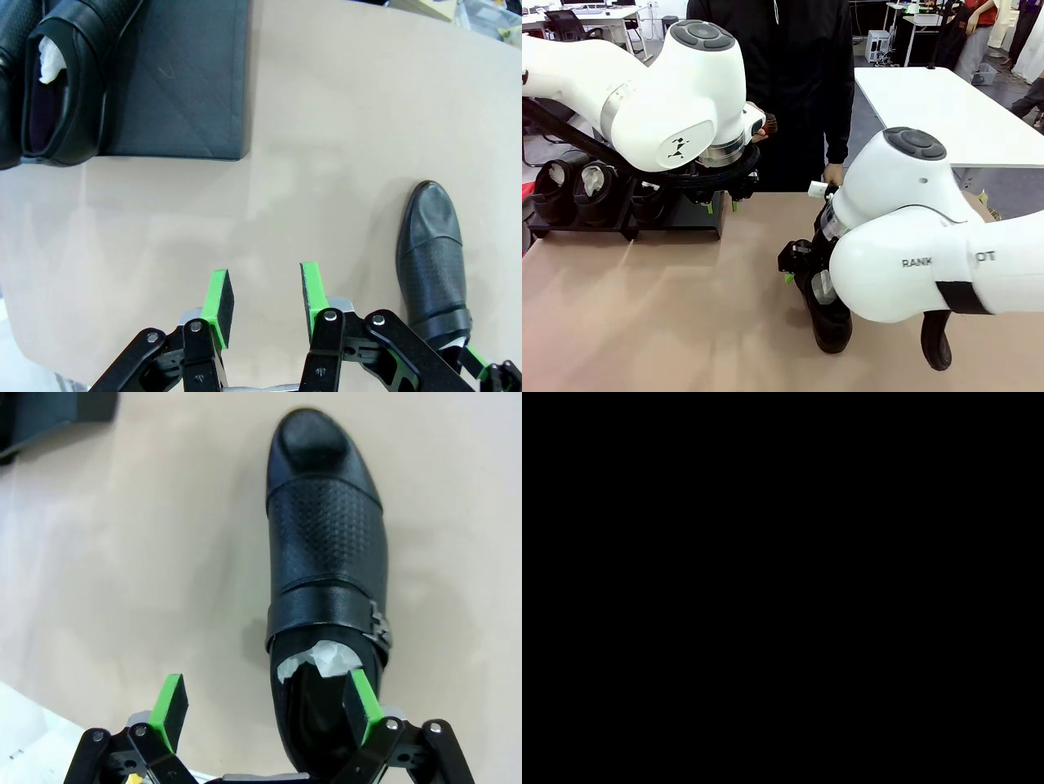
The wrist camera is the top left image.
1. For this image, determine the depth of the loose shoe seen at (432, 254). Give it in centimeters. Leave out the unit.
28.1
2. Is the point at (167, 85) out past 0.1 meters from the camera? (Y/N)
Y
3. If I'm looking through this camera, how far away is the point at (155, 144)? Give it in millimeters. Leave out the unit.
276
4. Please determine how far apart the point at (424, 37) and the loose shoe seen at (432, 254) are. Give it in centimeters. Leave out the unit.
27.6
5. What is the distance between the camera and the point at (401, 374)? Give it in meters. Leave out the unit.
0.077
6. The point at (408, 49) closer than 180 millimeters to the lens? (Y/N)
N
